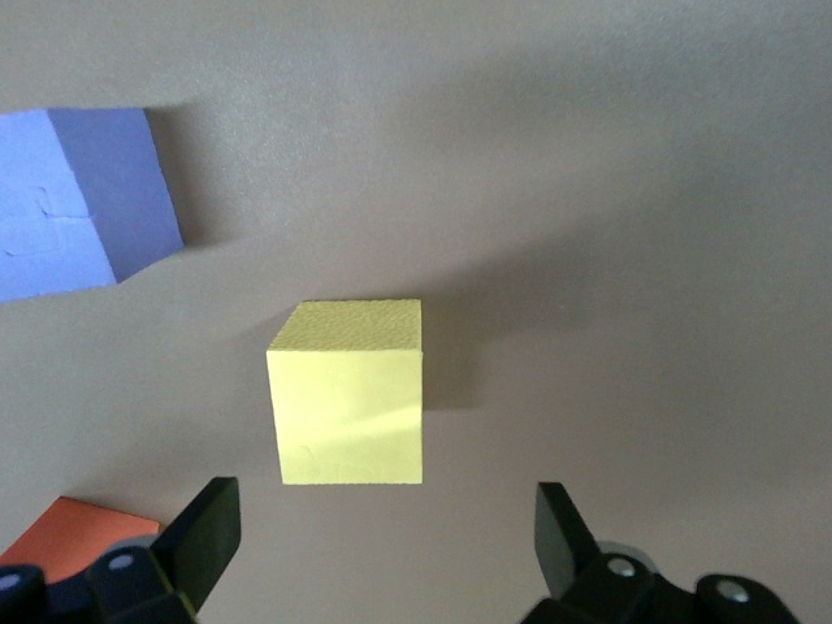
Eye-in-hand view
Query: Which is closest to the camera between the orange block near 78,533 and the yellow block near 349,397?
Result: yellow block
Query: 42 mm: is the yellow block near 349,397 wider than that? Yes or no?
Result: yes
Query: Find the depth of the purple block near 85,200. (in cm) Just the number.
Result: 17.3
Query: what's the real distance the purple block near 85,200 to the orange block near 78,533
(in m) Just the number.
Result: 0.203
